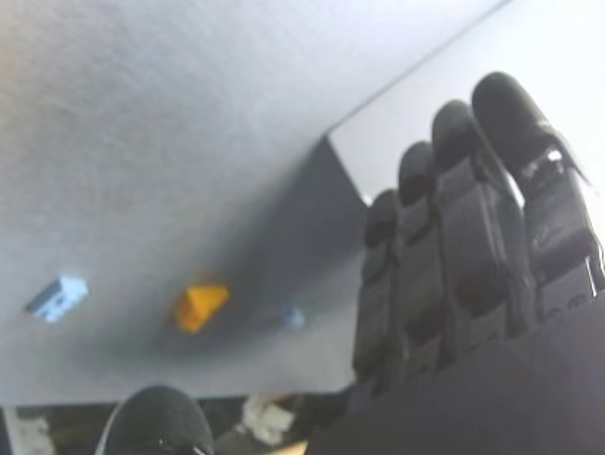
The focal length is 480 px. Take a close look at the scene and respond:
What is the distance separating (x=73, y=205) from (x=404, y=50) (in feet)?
0.617

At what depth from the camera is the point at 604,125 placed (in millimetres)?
213

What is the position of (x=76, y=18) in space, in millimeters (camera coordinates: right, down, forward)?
(-78, -73, 198)

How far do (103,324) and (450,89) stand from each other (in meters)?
0.291

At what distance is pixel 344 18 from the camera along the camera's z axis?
0.237m

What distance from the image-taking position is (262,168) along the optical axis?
304 millimetres

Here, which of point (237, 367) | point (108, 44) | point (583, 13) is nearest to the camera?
point (108, 44)

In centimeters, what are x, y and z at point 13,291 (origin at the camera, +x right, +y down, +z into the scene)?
(-16.3, 3.9, 31.0)

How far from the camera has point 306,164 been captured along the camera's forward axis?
31.5 cm

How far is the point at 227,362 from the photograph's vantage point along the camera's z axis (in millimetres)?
547

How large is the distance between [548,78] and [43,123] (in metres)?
0.230

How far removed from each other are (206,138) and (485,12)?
16.4 cm

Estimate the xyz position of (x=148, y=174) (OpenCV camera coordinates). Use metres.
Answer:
(-0.077, -0.026, 0.275)

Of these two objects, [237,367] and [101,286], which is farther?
[237,367]

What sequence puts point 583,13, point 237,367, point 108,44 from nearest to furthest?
point 108,44 < point 583,13 < point 237,367

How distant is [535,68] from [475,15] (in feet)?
0.154

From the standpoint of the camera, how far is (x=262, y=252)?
0.382 m

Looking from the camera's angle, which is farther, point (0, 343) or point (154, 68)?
point (0, 343)

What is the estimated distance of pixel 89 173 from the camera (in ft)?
0.851

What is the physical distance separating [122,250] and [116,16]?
0.152 m

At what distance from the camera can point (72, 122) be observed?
232 millimetres

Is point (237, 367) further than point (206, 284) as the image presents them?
Yes

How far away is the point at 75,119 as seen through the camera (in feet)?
0.763
